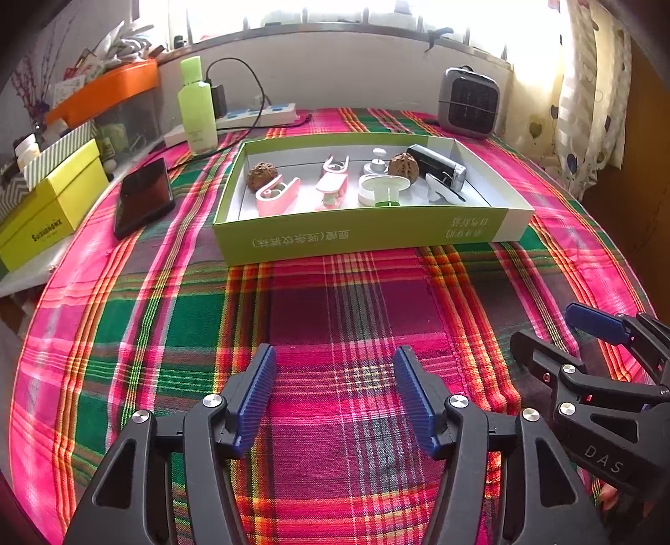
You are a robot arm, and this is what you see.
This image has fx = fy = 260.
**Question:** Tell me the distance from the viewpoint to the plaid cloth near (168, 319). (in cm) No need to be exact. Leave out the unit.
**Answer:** 14

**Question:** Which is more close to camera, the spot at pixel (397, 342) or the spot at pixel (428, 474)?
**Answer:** spot at pixel (428, 474)

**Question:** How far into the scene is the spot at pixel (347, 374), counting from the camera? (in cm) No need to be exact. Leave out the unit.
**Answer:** 12

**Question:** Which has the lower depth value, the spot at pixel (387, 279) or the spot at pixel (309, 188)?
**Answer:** spot at pixel (387, 279)

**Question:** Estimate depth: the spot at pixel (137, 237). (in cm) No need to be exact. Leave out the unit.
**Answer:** 19

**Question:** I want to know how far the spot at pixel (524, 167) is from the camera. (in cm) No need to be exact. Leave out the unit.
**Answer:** 32

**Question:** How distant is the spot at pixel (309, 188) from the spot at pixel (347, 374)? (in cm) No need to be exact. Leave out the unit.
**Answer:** 17

